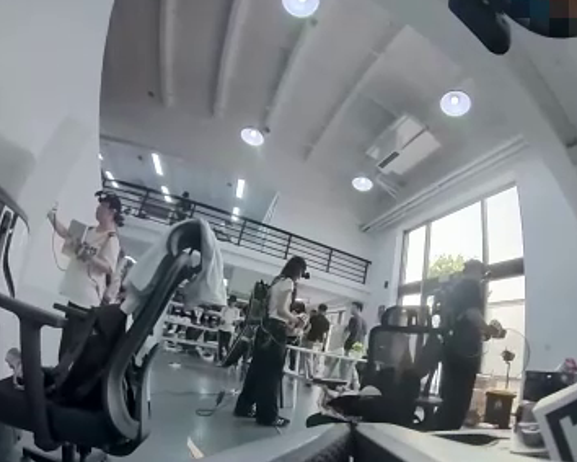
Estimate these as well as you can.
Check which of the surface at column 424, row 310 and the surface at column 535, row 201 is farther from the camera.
Probably the surface at column 535, row 201.
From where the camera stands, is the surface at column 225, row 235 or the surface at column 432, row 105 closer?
That would be the surface at column 432, row 105.
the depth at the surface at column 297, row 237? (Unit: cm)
The camera is 644 cm from the surface at column 297, row 237.
